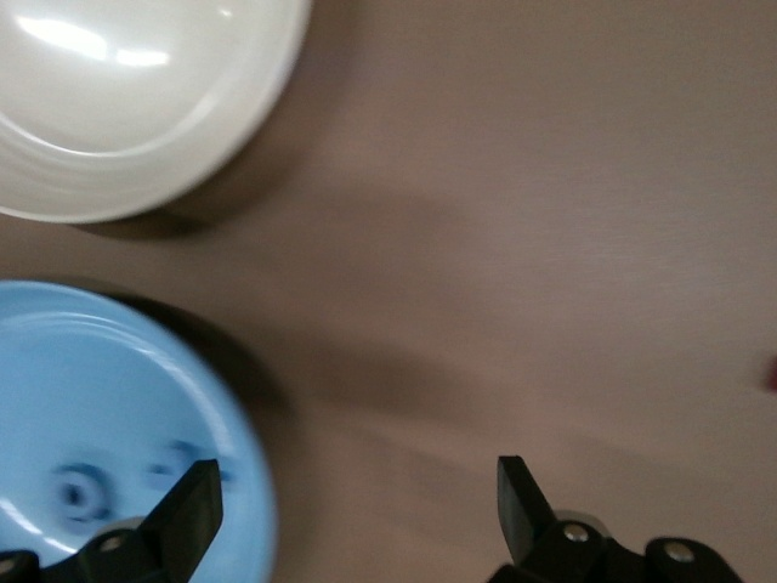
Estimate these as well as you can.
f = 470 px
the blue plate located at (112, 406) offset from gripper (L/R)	12.0 cm left.
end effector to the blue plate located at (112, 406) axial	5.7 cm.
